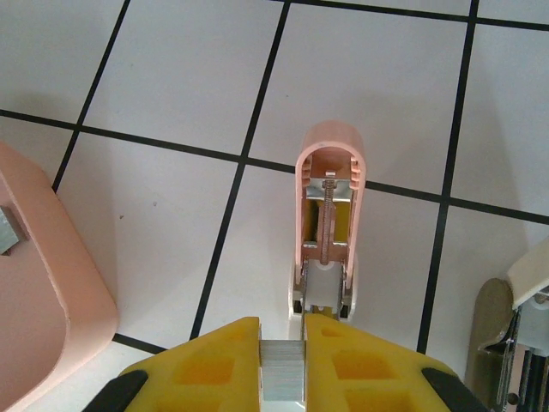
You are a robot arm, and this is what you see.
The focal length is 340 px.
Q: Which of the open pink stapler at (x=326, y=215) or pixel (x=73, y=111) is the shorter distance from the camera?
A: I'd say the open pink stapler at (x=326, y=215).
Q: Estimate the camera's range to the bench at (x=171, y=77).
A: That's 19.2 cm.
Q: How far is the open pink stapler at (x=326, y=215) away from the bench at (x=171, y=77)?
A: About 12.9 cm apart.
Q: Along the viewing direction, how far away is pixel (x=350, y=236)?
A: I'd say 12.5 cm.
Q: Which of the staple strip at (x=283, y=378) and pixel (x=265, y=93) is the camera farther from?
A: Pixel (x=265, y=93) is the farther one.
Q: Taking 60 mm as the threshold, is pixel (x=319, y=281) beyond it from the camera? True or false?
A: True.
